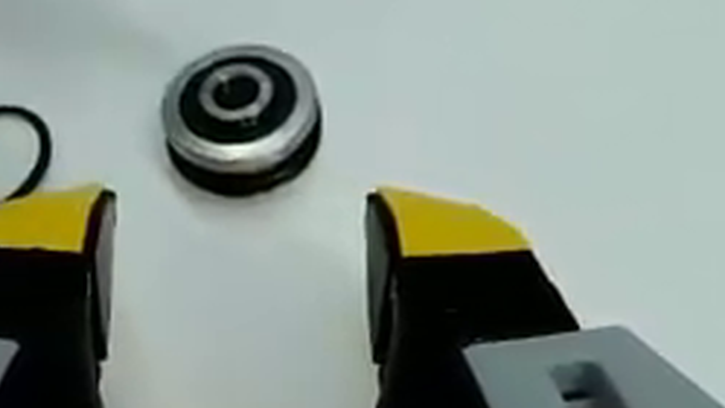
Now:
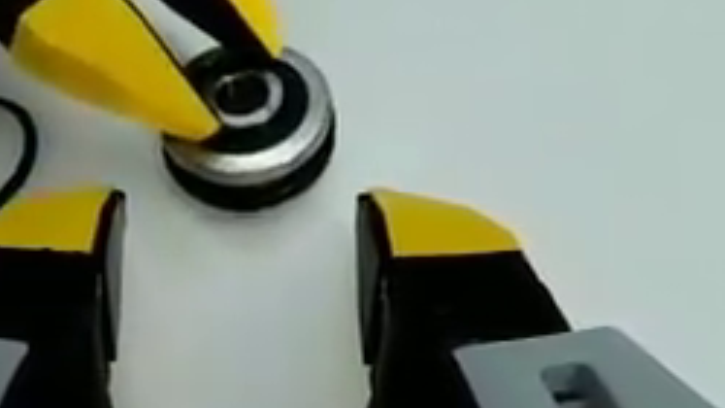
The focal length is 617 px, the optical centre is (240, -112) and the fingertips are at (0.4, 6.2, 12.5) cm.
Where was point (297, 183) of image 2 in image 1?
[289, 169]
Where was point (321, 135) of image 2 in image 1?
[309, 126]
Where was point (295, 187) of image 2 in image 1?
[287, 173]
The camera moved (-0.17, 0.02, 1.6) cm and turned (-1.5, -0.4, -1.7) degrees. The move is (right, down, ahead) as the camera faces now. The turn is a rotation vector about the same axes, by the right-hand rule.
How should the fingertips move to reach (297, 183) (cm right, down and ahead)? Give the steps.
In image 1: (289, 169)
Lens distortion: large, but it mostly cancels out here
Without the rotation = (289, 169) rotated by (1.5, 0.4, 1.7) degrees = (285, 151)
Parallax in y = 151 - 183 = -32 px
Pixels from centre = 151 - (-112) = 263 px
Depth = (focal length * move down - pixels from centre * move ahead) / parallax = (617 * 0.02 - 263 * 1.6) / (-32) = (12.34 - 420.8) / (-32) = -408.46 / (-32) = 12.8 cm
Right of the camera ≈ 1.3 cm
Down from the camera ≈ 6.7 cm
Offset = (right, down, depth) - fingertips = (1.3, 6.7, 12.8) - (0.4, 6.2, 12.5) = (0.9, 0.5, 0.3) cm
Is that point where the fingertips would close? yes
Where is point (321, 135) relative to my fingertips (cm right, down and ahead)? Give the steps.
In image 1: (309, 126)
Lens distortion: large, but it mostly cancels out here
Without the rotation = (309, 126) rotated by (1.5, 0.4, 1.7) degrees = (306, 110)
Parallax in y = 110 - 135 = -25 px
Pixels from centre = 110 - (-112) = 222 px
Depth = (focal length * move down - pixels from centre * move ahead) / parallax = (617 * 0.02 - 222 * 1.6) / (-25) = (12.34 - 355.2) / (-25) = -342.86 / (-25) = 13.7 cm
Right of the camera ≈ 1.9 cm
Down from the camera ≈ 5.8 cm
Offset = (right, down, depth) - fingertips = (1.9, 5.8, 13.7) - (0.4, 6.2, 12.5) = (1.5, -0.4, 1.2) cm
Is that point where the fingertips would close? maybe
